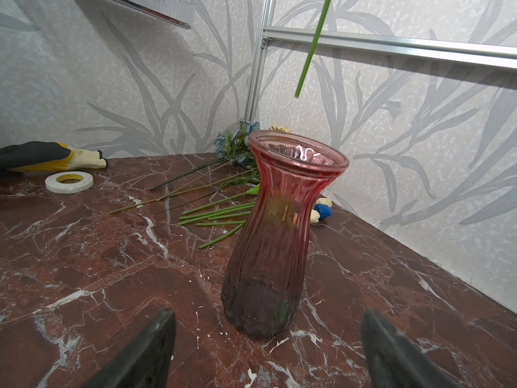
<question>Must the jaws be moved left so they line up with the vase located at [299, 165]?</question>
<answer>no</answer>
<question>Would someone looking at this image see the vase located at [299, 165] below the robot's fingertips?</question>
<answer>no</answer>
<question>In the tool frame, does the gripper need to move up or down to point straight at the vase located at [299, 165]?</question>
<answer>up</answer>
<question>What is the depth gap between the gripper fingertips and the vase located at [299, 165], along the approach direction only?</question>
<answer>0.108 metres</answer>
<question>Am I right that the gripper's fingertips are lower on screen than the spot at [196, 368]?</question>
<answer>no</answer>
